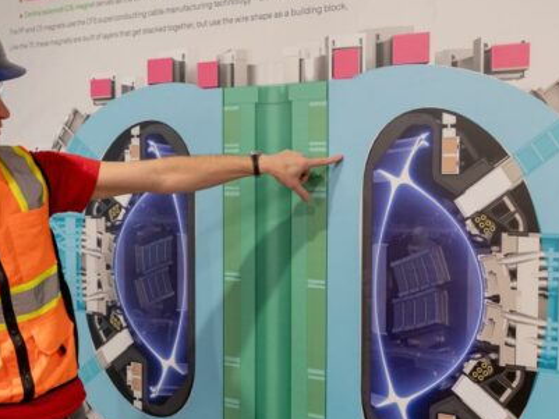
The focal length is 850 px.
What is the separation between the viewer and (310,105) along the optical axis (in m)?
1.74

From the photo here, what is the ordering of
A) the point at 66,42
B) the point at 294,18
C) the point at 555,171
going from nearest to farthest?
the point at 555,171
the point at 294,18
the point at 66,42

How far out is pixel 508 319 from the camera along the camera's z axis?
155 cm

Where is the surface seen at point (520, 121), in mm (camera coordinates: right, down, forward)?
(417, -152, 1513)

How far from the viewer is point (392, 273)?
1.66 meters

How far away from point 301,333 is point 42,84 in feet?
3.28

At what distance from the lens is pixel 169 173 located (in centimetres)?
171

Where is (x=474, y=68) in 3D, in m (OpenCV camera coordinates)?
(0.35, -0.25, 1.55)

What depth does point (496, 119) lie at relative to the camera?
1.53 m

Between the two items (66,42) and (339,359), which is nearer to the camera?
(339,359)

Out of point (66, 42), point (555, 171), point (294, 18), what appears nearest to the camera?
point (555, 171)

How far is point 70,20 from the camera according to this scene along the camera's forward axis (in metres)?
2.14

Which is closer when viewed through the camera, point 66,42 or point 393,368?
point 393,368

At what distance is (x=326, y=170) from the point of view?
68.0 inches

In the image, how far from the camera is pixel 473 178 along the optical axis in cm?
157

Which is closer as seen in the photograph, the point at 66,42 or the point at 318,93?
the point at 318,93

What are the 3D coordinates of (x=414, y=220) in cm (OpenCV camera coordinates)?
(26, 2, 163)

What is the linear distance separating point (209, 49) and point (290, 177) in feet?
1.30

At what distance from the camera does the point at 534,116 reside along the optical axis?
1.50 meters

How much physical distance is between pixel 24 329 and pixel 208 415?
0.55 m

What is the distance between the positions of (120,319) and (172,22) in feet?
2.37

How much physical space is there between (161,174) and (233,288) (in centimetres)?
32

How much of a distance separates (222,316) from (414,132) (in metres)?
0.60
